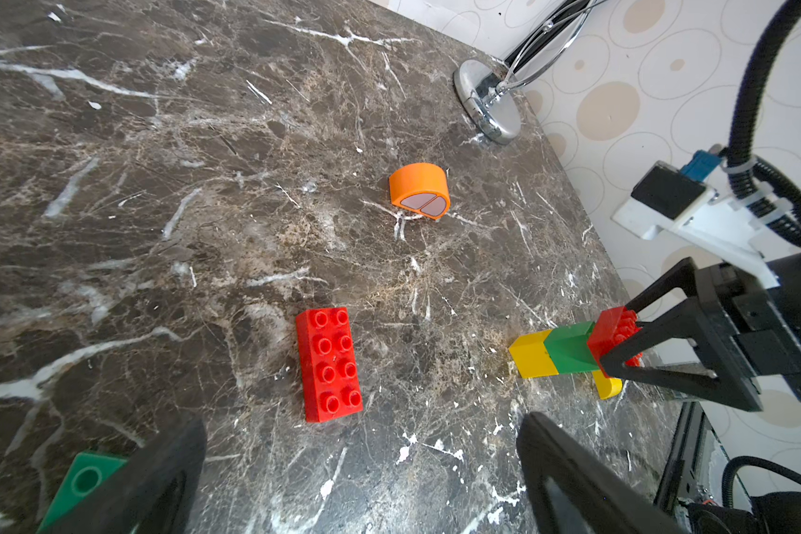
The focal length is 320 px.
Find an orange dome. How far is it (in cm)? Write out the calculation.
Location: (419, 189)
Edges: (390, 195), (448, 189)
Apparent span = √((448 − 390)² + (195 − 189)²) = 58 px
Real span ≈ 5.8 cm
Depth = focal length × real span / apparent span = 320 × 5.8 / 58 = 32.0 cm
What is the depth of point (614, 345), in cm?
25.0
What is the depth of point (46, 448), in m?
0.136
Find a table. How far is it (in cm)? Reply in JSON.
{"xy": [107, 213], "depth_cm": 18.0}
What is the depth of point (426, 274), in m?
0.308
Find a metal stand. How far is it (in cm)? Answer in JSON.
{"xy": [488, 110], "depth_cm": 49.6}
